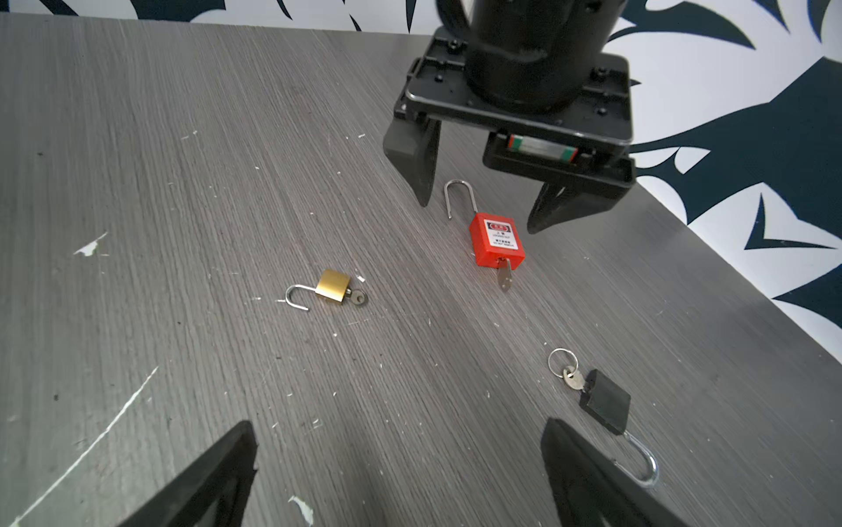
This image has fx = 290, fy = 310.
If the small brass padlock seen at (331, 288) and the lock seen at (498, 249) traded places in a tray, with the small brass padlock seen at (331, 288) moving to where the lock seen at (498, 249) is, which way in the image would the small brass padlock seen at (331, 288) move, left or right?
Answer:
Right.
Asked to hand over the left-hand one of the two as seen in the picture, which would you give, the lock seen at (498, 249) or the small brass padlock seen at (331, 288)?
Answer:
The small brass padlock.
